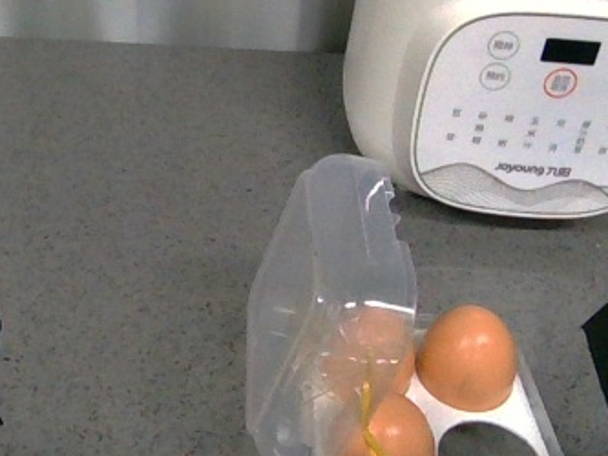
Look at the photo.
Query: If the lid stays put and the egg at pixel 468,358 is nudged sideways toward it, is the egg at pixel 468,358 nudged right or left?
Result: left
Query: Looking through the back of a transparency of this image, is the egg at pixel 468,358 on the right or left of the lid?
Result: left
